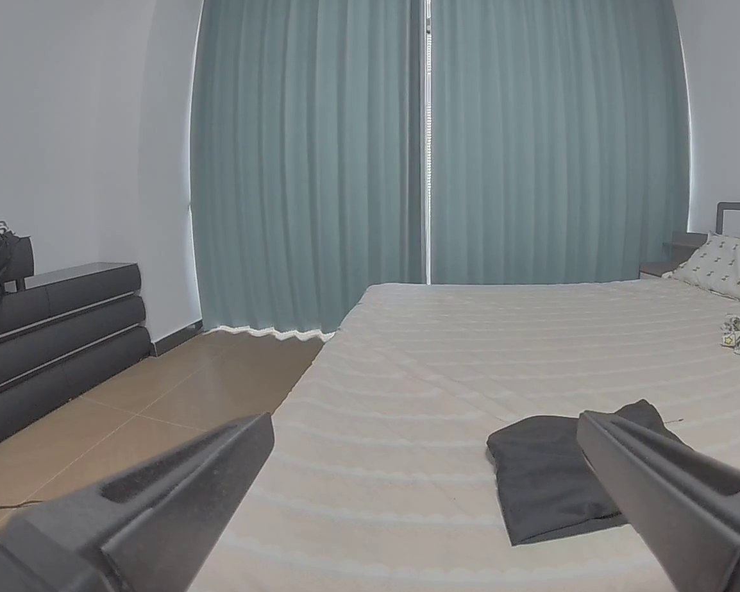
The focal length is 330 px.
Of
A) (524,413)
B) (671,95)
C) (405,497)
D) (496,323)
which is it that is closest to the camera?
(405,497)

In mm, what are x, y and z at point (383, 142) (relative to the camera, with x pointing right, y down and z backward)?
(63, -879, -1795)

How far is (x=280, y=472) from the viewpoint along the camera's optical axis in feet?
1.477

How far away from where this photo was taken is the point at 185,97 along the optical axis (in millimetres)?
1822

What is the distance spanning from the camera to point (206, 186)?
2.030 metres

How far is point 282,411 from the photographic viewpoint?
0.598 metres

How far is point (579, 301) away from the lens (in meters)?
1.200

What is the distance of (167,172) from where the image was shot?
1814 millimetres

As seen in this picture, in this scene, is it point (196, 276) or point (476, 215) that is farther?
point (196, 276)

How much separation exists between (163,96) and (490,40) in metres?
1.996

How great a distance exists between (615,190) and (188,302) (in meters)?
2.826

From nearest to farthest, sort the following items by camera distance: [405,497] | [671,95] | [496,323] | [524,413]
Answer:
[405,497]
[524,413]
[496,323]
[671,95]

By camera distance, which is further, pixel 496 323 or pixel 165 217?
pixel 165 217

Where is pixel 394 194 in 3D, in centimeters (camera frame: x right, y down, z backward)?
(13.1, -58.2, -185.9)

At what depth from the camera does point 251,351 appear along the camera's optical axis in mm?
1978

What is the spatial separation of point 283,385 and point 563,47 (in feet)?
8.097

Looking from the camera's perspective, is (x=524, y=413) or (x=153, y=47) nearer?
(x=524, y=413)

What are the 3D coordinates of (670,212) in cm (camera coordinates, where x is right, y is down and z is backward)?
(194.9, -50.4, -158.6)

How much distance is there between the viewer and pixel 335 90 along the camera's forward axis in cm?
176.1

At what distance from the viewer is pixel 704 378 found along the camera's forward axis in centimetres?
51.6

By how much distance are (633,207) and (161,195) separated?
2.899 metres

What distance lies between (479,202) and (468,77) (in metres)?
0.745

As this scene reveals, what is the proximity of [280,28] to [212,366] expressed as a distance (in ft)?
6.755
